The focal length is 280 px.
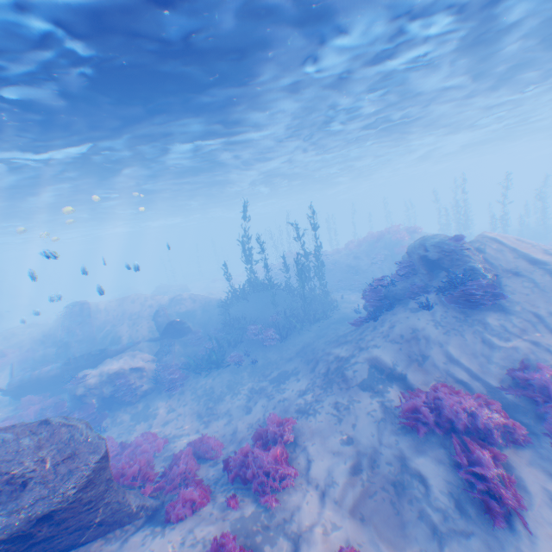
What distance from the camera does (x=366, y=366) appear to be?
9.94 metres

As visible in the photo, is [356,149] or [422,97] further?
[356,149]

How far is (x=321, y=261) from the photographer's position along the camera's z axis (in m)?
19.4

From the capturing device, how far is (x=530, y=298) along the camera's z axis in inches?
364

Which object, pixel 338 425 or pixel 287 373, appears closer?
pixel 338 425

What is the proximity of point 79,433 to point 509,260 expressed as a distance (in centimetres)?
1503

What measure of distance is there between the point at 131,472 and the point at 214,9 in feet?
44.3

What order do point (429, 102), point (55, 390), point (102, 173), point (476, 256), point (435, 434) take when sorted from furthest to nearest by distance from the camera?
1. point (102, 173)
2. point (429, 102)
3. point (55, 390)
4. point (476, 256)
5. point (435, 434)

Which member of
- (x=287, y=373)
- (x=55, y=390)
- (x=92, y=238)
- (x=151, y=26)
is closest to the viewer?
(x=151, y=26)

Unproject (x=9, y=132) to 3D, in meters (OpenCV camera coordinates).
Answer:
(-11.76, -6.33, 12.16)

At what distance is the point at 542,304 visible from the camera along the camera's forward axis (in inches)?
353

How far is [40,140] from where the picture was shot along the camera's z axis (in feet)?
44.0

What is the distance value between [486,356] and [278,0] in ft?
40.2

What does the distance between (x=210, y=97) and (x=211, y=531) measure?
49.6ft

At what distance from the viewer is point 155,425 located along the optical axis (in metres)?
13.5

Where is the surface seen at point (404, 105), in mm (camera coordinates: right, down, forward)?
(8418, -11196, 18141)

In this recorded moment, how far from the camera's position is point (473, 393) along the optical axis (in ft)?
24.6

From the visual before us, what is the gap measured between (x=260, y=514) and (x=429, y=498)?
374cm

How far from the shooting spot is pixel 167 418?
45.5 feet

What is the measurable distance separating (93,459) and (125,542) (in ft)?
6.30

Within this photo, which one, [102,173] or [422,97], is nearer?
[422,97]

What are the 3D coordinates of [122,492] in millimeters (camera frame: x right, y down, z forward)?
(-3881, 5498, 6996)

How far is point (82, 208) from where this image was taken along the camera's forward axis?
30.1m
